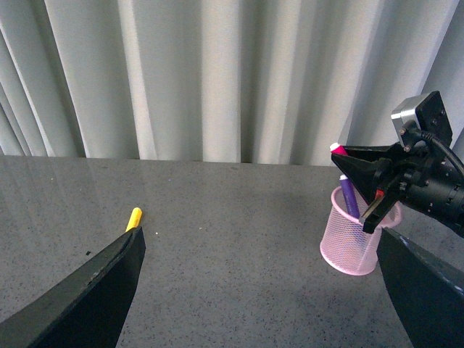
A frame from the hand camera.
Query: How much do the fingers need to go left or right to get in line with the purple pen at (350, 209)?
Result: Right: 15.4 cm
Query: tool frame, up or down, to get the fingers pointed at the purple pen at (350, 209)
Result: Down
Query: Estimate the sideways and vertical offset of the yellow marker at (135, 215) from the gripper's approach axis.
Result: Left: 16.6 cm / down: 22.1 cm
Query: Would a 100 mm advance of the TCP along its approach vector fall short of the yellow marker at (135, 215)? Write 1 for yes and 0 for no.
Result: 1
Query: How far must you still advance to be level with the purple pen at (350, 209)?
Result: 24.2 cm
